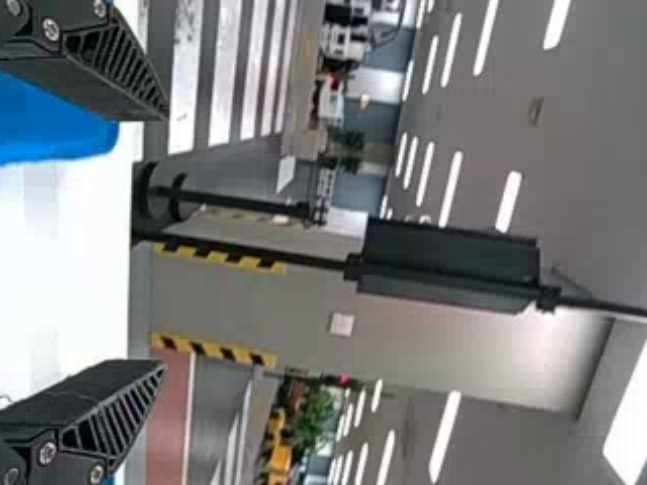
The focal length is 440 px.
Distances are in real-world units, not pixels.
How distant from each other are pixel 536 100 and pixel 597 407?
285.1cm

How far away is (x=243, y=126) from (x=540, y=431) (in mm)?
3561

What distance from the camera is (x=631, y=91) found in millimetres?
2661

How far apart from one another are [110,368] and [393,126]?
41.862 feet

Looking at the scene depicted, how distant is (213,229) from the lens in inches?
111.26

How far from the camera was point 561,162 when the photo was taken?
3423mm

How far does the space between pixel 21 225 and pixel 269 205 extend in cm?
200.1

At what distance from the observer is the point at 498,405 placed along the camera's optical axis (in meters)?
3.812

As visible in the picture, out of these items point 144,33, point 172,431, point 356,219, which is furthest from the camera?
point 356,219

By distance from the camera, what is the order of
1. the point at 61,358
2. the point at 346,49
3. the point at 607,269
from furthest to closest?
the point at 346,49 > the point at 607,269 > the point at 61,358

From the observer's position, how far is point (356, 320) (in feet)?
8.486

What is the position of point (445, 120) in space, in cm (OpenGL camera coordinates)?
(225.2, 225.6, -801.4)

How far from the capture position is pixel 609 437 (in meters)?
2.293

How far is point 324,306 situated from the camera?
2.578m

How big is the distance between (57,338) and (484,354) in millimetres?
2500

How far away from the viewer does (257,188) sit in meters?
5.407

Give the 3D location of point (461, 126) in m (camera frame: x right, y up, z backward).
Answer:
(2.142, 1.801, -6.728)

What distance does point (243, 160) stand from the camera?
14.567 feet

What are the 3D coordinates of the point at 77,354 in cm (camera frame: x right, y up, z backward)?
(-31.0, -14.2, -55.1)

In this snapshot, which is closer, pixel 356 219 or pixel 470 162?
pixel 470 162

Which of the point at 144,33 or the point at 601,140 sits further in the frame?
the point at 601,140

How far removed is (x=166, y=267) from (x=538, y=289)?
77.72 inches

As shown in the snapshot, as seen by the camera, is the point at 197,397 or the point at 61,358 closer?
the point at 61,358
